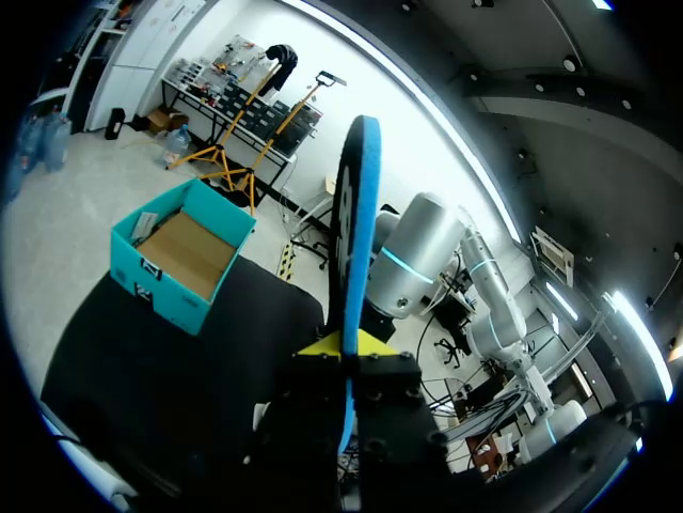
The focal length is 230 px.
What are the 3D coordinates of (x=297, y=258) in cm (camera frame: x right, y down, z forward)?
(-58.8, 7.4, 266.7)

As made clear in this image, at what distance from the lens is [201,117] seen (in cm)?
252.2

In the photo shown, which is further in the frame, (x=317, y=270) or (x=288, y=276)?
(x=317, y=270)

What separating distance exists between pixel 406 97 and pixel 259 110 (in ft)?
6.847

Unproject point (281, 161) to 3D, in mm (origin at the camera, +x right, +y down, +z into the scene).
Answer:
(-955, -1322, 3031)

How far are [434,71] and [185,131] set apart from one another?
3417 millimetres

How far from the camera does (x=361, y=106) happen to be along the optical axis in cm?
272.2

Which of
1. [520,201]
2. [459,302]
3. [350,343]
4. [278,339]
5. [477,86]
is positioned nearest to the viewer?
[350,343]

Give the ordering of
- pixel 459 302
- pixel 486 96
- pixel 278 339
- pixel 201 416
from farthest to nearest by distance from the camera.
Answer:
1. pixel 459 302
2. pixel 486 96
3. pixel 278 339
4. pixel 201 416

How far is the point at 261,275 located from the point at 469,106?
3687 millimetres

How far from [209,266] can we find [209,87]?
332.3 cm

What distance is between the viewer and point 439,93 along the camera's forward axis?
248.9cm

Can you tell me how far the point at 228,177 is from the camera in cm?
230.3

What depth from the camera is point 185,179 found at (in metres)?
1.980

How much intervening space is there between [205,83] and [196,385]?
12.269 feet

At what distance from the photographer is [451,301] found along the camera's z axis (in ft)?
15.261

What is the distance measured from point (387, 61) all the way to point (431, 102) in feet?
2.618

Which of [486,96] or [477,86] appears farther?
[477,86]

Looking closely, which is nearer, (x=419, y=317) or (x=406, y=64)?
(x=406, y=64)

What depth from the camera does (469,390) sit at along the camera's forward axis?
1266 millimetres

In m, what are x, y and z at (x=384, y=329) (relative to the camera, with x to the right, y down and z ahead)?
(0.061, 0.123, 0.337)

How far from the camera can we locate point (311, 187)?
3.314m

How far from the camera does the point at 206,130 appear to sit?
8.689ft
